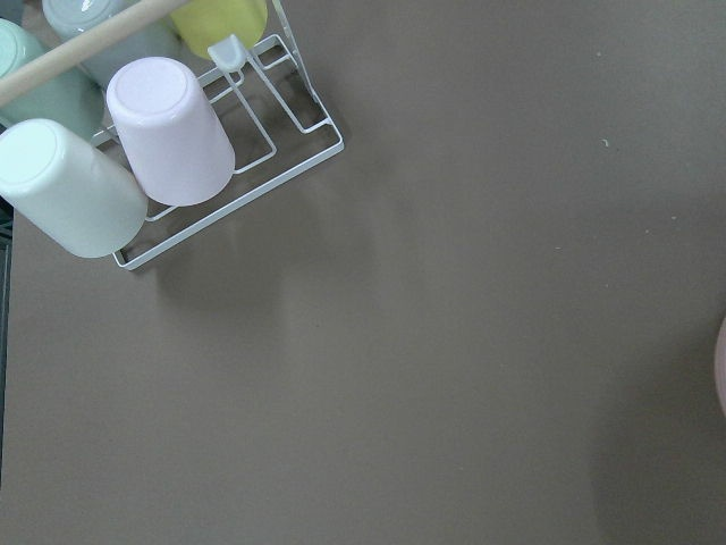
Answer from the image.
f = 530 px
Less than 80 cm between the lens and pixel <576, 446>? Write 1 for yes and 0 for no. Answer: 1
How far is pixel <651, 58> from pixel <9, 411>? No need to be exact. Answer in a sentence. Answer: The actual distance between pixel <651, 58> and pixel <9, 411> is close to 64 cm.
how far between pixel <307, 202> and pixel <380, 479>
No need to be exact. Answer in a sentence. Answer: Pixel <380, 479> lies at a distance from pixel <307, 202> of about 24 cm.
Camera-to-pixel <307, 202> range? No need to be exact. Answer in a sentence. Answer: The picture puts pixel <307, 202> at a depth of 47 cm.
